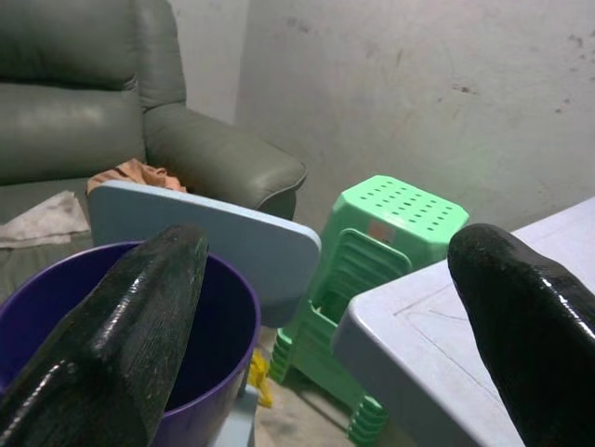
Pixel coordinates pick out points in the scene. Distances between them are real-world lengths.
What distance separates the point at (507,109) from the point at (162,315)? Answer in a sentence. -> The Euclidean distance from the point at (507,109) to the point at (162,315) measures 99.9 cm.
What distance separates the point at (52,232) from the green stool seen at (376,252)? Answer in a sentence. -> The Euclidean distance from the point at (52,232) to the green stool seen at (376,252) measures 69.7 cm.
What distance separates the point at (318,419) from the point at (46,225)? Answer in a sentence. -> The Euclidean distance from the point at (318,419) to the point at (46,225) measures 81.2 cm.
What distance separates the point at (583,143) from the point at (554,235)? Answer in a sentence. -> The Euclidean distance from the point at (583,143) to the point at (554,235) measures 42.9 cm.
